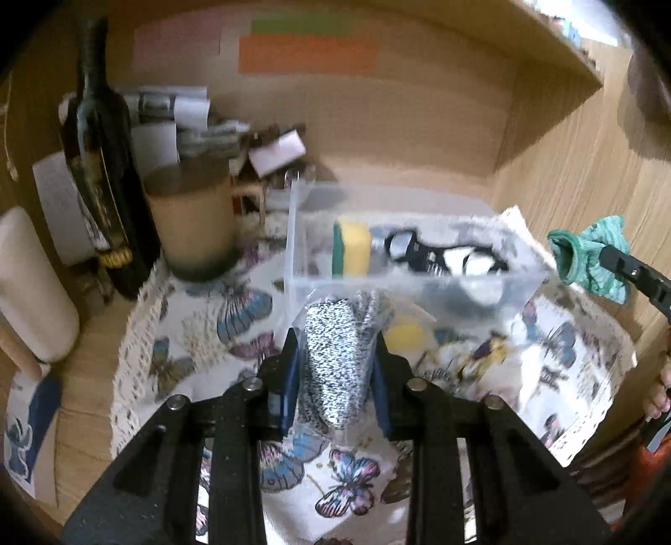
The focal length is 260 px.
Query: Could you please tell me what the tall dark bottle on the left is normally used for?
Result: Holding wine or another drink
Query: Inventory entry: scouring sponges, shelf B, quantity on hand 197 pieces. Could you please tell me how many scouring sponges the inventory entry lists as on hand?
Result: The entry lists 197 pieces on hand.
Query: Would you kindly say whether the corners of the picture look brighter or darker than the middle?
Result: Darker than the middle
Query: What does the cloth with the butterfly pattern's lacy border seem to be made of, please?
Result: The border seems to be made of lace or a similar woven fabric.
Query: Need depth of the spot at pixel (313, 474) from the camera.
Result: Roughly 126 millimetres
